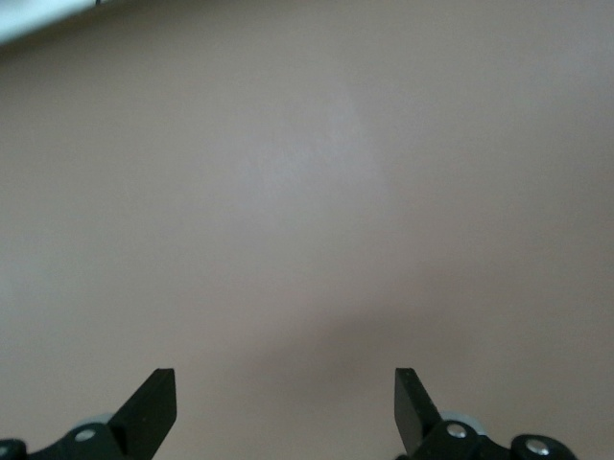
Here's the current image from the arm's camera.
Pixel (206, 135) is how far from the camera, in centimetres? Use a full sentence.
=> From the viewpoint of this photo, pixel (206, 135) is 57.5 cm away.
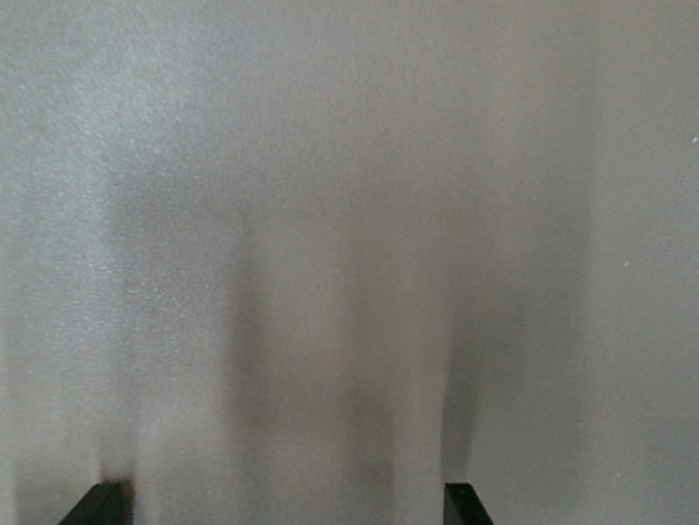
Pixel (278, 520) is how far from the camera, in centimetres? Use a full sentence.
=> From the viewpoint of this photo, pixel (278, 520) is 14.8 cm away.
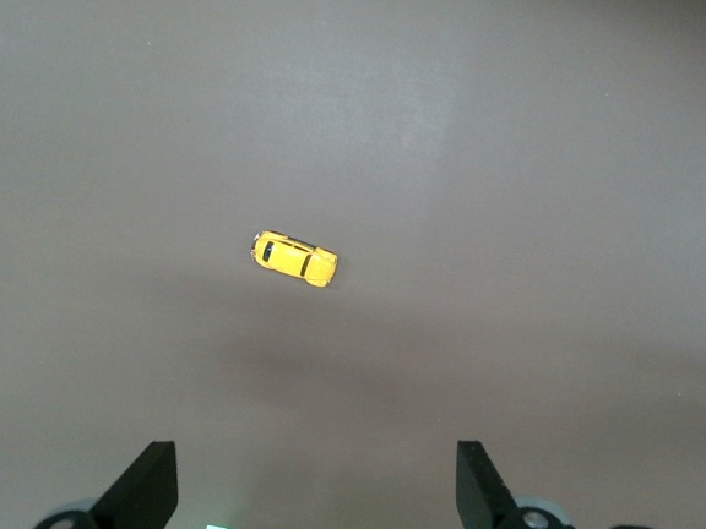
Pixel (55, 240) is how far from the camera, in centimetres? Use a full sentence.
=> From the viewpoint of this photo, pixel (55, 240) is 61.5 cm away.
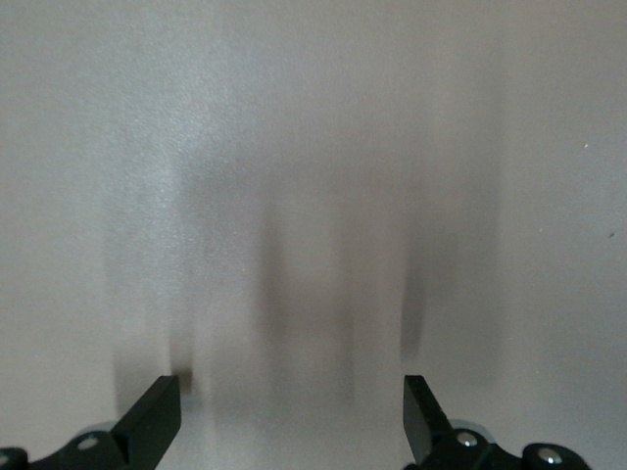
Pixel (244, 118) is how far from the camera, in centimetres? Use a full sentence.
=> From the viewpoint of this photo, pixel (244, 118) is 14.6 cm away.
